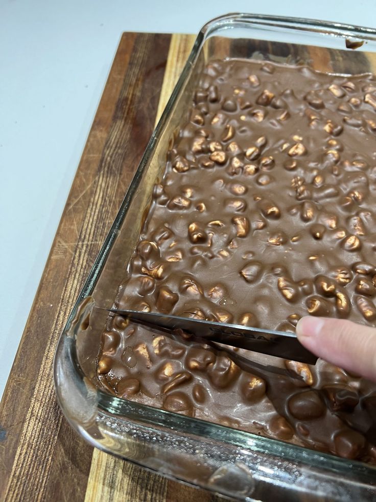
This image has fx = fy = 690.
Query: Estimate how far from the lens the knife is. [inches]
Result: about 13.4 in
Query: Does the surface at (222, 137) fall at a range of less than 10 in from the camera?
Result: no
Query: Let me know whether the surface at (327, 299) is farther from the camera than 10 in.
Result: yes
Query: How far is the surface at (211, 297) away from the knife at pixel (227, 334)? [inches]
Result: about 1.5 in
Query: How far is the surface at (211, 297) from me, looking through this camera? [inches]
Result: about 14.7 in
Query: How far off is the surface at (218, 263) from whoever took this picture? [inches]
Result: about 15.3 in
